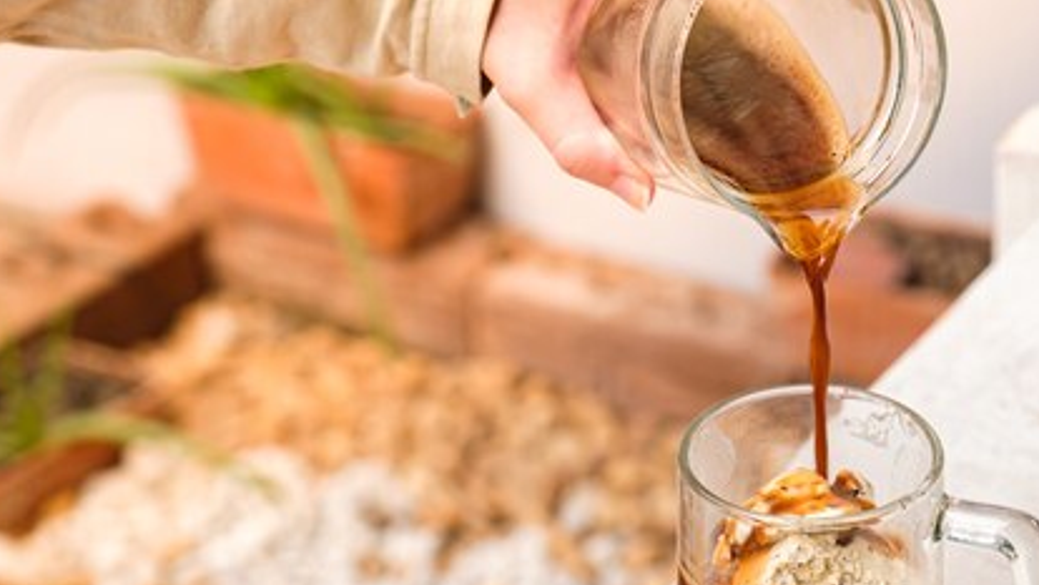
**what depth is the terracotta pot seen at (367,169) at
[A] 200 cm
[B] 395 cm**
A

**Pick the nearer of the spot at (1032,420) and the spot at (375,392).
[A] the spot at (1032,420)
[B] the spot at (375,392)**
A

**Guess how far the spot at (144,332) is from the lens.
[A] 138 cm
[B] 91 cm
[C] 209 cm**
C

